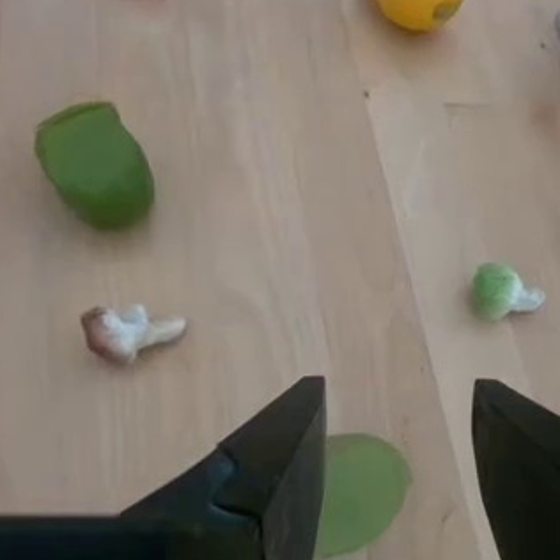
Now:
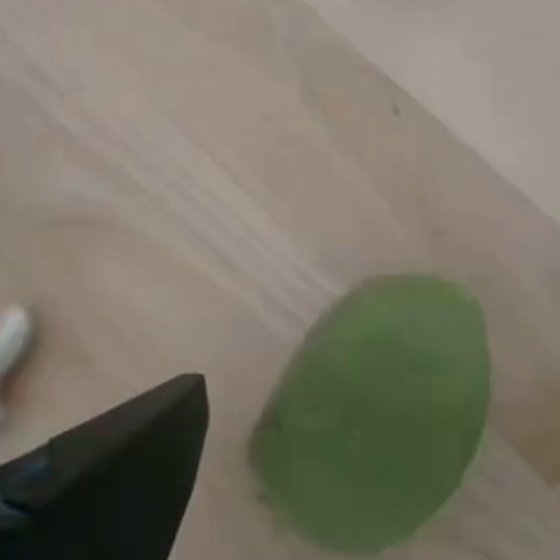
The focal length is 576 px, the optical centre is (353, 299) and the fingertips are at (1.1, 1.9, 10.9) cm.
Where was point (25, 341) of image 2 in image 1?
[174, 337]
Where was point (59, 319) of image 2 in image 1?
[194, 339]
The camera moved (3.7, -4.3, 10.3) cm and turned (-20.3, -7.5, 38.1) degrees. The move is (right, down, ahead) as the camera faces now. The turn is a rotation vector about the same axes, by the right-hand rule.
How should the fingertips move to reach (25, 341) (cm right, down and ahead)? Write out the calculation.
Match in image 1: (174, 337)
Lens distortion: small
With the camera's turn undone = (174, 337) rotated by (20.3, 7.5, -38.1) degrees = (243, 224)
Parallax in x = 243 - 25 = 218 px
Pixels from centre = 243 - 353 = -110 px
Depth = (focal length · move right - pixels from centre · move ahead) / parallax = (576 · 3.7 - (-110) · 10.3) / 218 = (2131.2 - (-1133)) / 218 = 3264.2 / 218 = 15.0 cm
Right of the camera = (x - centre x) · depth / focal length = (25 - 353) · 15.0 / 576 = -8.5 cm
Down from the camera = (y - centre y) · depth / focal length = (341 - 299) · 15.0 / 576 = 1.1 cm
From the fingertips = (right, down, depth) - fingertips = (-8.5, 1.1, 15.0) - (1.1, 1.9, 10.9) = (-9.6, -0.8, 4.1) cm
Between the fingers? no
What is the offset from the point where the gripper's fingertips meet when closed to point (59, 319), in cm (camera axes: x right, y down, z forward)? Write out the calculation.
Match in image 1: (194, 339)
Lens distortion: small
With the camera's turn undone = (194, 339) rotated by (20.3, 7.5, -38.1) degrees = (259, 213)
Parallax in x = 259 - 59 = 200 px
Pixels from centre = 259 - 353 = -94 px
Depth = (focal length · move right - pixels from centre · move ahead) / parallax = (576 · 3.7 - (-94) · 10.3) / 200 = (2131.2 - (-968.2)) / 200 = 3099.4 / 200 = 15.5 cm
Right of the camera = (x - centre x) · depth / focal length = (59 - 353) · 15.5 / 576 = -7.9 cm
Down from the camera = (y - centre y) · depth / focal length = (319 - 299) · 15.5 / 576 = 0.5 cm
From the fingertips = (right, down, depth) - fingertips = (-7.9, 0.5, 15.5) - (1.1, 1.9, 10.9) = (-9.0, -1.4, 4.6) cm
Between the fingers? no
